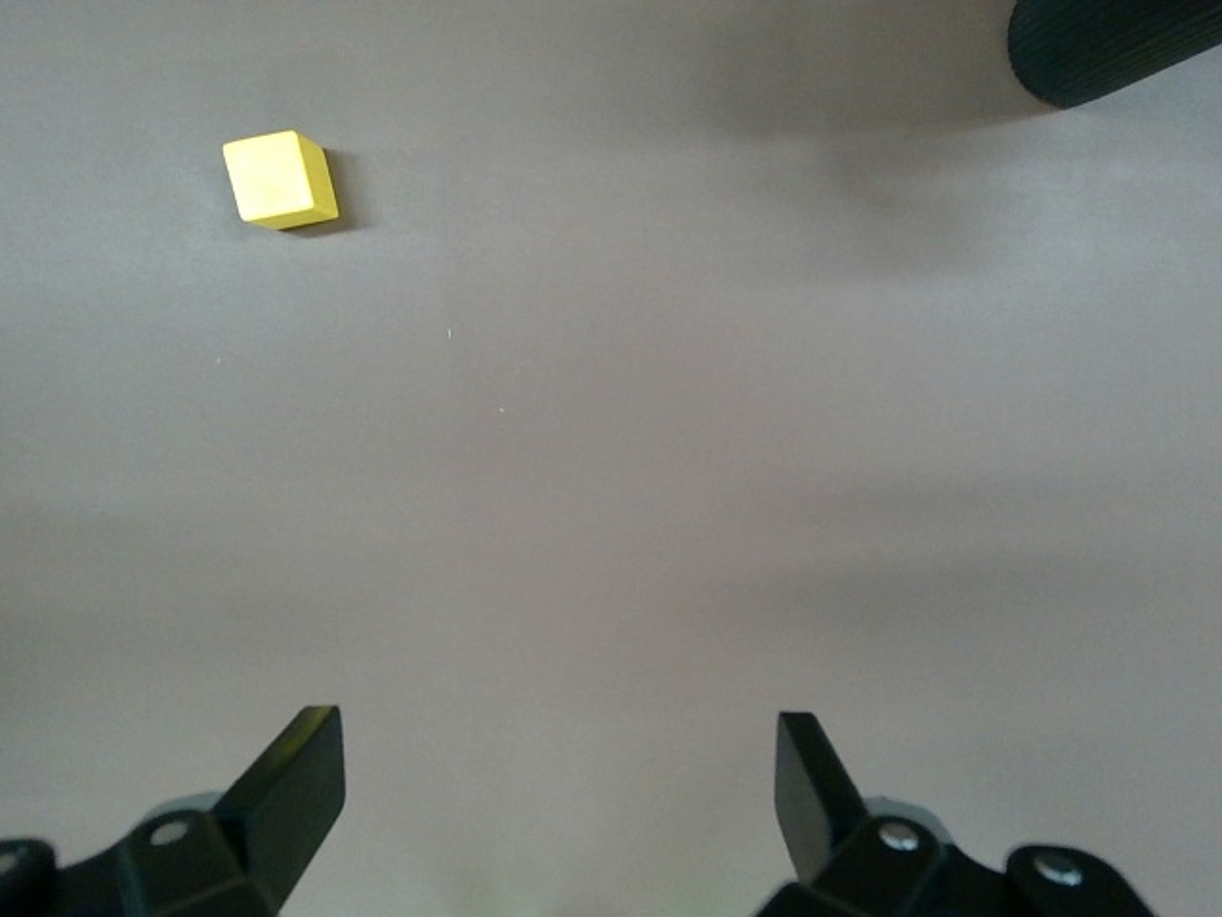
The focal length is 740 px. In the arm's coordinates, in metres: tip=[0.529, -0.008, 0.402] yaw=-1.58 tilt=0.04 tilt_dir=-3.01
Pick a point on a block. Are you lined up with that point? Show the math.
Block: at (277, 170)
Going straight down, the gripper lands at: (593, 455)
Gap right in the picture ≈ -0.199 m
Gap up in the picture ≈ 0.196 m
Picture right, in the arm's axes = (cos(yaw), sin(yaw)) = (cos(-1.58), sin(-1.58)) = (-0.009, -1.000)
Picture up, in the arm's axes = (-sin(yaw), cos(yaw)) = (1.000, -0.009)
Move = gap right * picture right + gap up * picture up = -0.199 * (-0.009, -1.000) + 0.196 * (1.000, -0.009) = (0.198, 0.197) m
New position = tip + move = (0.529, -0.008) + (0.198, 0.197) = (0.727, 0.189) m
Distance to move = sqrt(0.198^2 + 0.197^2) = 0.279 m
Lined up (within 0.02 m)? 0.279 >= 0.02, so no
